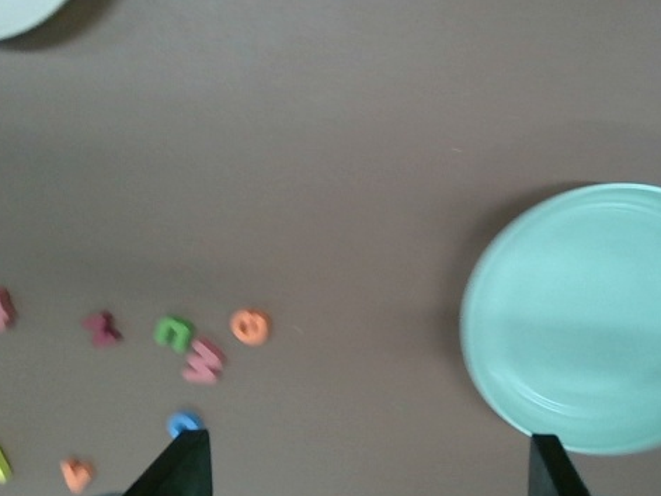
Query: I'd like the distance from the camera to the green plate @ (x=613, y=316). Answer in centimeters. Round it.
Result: 39
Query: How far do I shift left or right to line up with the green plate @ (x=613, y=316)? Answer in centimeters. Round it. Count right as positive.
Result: 16
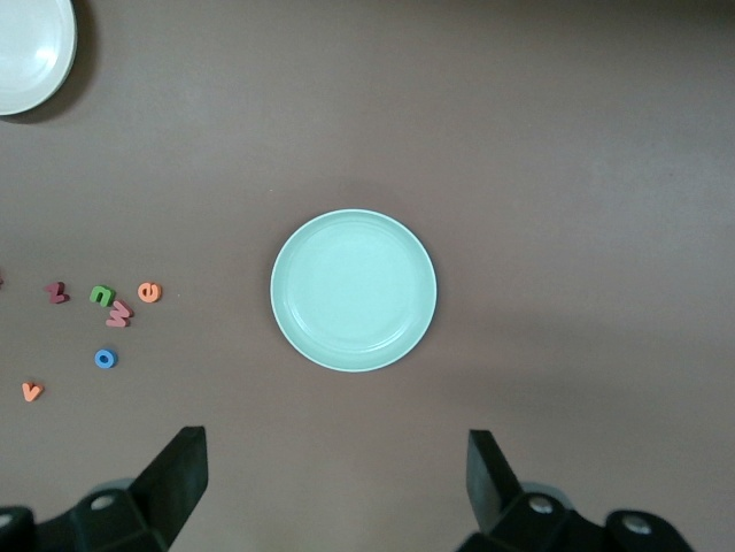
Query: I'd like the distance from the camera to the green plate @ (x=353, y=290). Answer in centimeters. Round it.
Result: 55
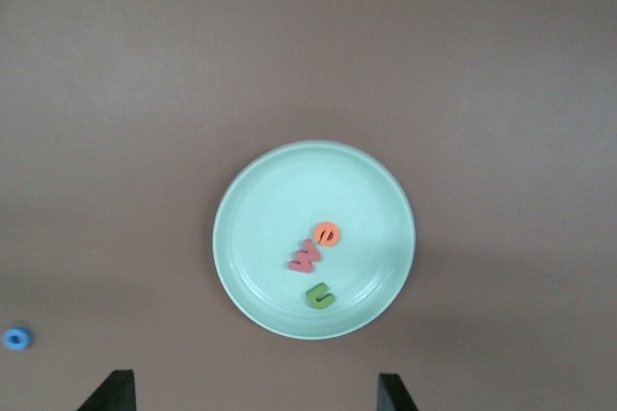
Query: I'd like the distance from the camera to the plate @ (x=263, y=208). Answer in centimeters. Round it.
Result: 42
